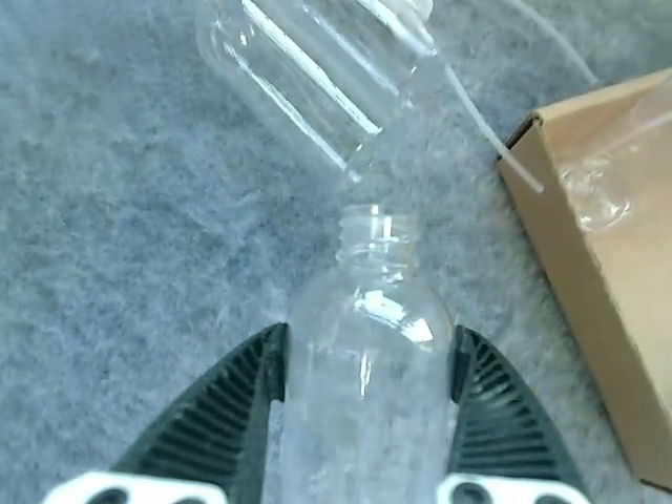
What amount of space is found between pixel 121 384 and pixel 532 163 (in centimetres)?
18.5

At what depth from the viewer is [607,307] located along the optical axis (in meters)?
0.172

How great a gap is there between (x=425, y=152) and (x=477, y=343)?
4.89 inches

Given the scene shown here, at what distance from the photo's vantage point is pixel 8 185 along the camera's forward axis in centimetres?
20.0

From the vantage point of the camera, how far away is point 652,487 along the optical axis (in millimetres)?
183

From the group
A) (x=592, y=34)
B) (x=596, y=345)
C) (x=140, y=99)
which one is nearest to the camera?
(x=596, y=345)

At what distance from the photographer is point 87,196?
202 millimetres

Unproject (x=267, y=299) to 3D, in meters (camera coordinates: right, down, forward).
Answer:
(-0.034, 0.020, 0.198)

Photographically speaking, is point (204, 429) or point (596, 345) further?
point (596, 345)

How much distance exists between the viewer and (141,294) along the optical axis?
0.635 feet

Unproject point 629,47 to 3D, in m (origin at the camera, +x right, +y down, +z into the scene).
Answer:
(0.148, -0.108, 0.249)

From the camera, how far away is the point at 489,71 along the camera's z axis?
237mm

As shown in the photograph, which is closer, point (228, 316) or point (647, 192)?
point (228, 316)

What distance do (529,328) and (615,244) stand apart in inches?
2.29

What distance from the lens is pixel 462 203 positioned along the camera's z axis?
0.217 metres

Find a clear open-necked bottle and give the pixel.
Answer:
[368,348]

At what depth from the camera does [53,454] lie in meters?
0.175

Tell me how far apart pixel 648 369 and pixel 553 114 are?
9.8 centimetres
